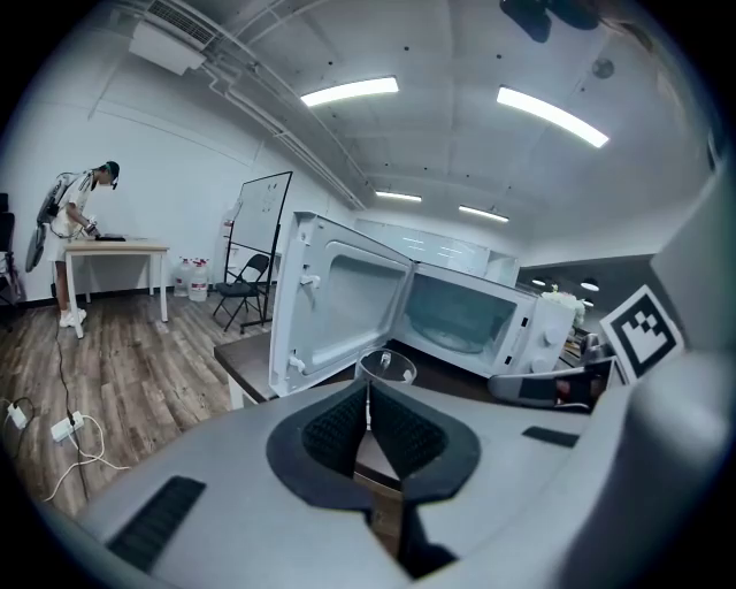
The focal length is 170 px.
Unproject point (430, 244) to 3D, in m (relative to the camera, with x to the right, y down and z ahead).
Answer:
(1.917, -1.498, 4.918)

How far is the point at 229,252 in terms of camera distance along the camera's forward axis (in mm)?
2255

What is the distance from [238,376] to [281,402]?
0.246m

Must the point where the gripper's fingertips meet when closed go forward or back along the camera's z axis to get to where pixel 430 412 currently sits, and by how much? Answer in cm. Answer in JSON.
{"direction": "back", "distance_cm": 4.4}

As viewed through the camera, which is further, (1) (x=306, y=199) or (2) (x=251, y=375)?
(1) (x=306, y=199)

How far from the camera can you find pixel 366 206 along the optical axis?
18.006ft

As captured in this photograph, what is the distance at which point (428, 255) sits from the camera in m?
4.952

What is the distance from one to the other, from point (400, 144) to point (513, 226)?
384.5cm

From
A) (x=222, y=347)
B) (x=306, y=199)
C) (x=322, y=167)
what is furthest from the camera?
(x=306, y=199)

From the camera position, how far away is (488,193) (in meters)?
3.752

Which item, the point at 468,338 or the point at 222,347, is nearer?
the point at 222,347

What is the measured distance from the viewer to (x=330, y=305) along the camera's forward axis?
24.9 centimetres

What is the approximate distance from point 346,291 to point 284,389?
171 millimetres

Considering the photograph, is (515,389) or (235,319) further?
(235,319)

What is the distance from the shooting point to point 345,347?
1.028ft

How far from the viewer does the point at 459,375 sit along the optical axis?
396 millimetres

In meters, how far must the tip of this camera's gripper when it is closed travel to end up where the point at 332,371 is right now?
0.209

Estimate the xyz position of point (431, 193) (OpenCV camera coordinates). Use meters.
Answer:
(2.025, -3.130, 4.775)

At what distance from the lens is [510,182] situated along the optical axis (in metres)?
2.933

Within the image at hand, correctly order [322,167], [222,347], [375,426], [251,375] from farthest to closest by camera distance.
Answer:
[322,167], [222,347], [251,375], [375,426]

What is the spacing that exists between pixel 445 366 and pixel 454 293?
0.204 m

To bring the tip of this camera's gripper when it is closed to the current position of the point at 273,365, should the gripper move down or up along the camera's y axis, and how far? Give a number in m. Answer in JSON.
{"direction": "down", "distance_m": 0.043}

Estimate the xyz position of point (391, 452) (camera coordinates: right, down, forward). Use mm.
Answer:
(15, 93, 81)

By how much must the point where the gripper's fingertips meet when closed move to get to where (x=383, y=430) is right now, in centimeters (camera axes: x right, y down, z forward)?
(0.2, 2.9, -2.1)

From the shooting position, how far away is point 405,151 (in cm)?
332.7

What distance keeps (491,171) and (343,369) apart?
15.909 feet

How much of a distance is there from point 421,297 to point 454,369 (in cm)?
23.0
